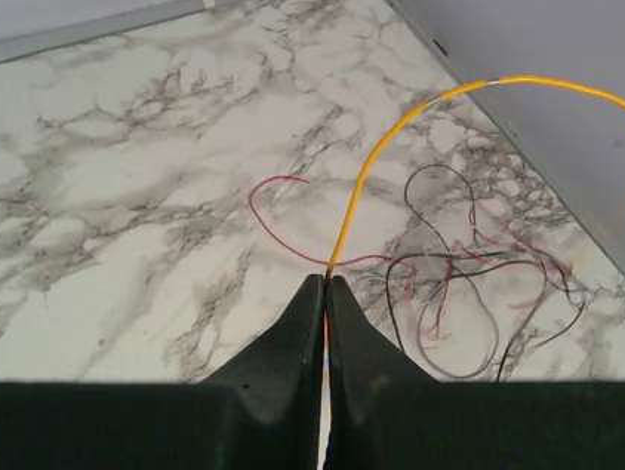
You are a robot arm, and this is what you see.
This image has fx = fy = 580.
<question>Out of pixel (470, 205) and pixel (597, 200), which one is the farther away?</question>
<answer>Pixel (597, 200)</answer>
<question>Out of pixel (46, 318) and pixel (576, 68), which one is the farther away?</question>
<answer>Pixel (576, 68)</answer>
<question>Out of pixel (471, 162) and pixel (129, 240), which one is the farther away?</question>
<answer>Pixel (471, 162)</answer>
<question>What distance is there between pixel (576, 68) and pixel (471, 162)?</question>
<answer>Approx. 0.178 m</answer>
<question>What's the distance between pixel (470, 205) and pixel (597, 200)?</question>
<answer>Approx. 0.222 m</answer>
